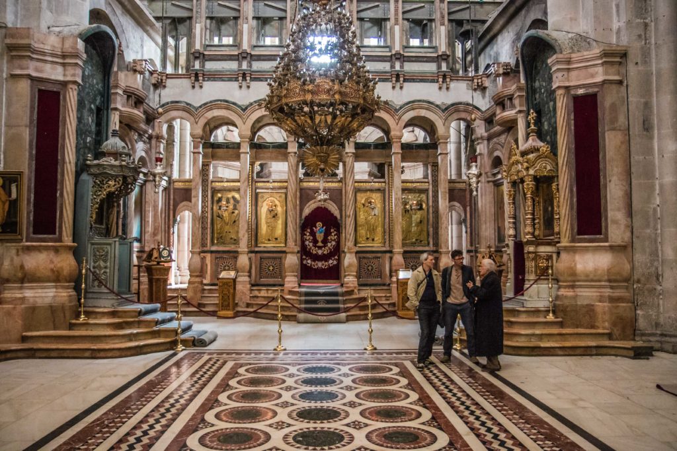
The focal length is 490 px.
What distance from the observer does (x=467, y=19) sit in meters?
16.4

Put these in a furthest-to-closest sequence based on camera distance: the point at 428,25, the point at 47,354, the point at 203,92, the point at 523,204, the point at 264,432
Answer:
the point at 428,25, the point at 203,92, the point at 523,204, the point at 47,354, the point at 264,432

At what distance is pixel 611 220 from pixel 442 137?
6588 millimetres

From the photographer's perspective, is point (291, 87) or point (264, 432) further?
point (291, 87)

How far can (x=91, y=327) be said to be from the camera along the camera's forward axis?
750cm

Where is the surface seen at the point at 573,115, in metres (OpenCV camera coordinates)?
(3.92, -1.83, 8.11)

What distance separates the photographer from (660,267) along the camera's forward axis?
759 centimetres

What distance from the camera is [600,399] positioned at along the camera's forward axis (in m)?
4.86

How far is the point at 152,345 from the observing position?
24.4 ft

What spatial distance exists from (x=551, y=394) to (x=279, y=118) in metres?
5.53

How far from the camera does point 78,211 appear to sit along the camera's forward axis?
8203mm

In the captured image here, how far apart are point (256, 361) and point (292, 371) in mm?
857

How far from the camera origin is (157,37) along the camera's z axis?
49.3 ft

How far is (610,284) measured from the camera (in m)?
7.64

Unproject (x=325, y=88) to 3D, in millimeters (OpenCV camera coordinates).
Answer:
(-190, -2022, 7176)

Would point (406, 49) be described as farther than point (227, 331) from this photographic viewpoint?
Yes

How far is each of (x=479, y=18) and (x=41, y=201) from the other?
1439 cm

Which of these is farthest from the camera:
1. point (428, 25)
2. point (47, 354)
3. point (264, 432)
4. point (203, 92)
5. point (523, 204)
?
point (428, 25)

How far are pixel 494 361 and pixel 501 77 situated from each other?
8877mm

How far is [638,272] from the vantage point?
25.2ft

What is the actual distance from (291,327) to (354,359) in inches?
139

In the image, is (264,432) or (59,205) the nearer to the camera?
(264,432)

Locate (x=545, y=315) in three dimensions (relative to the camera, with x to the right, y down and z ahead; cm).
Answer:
(339, 148, 794)
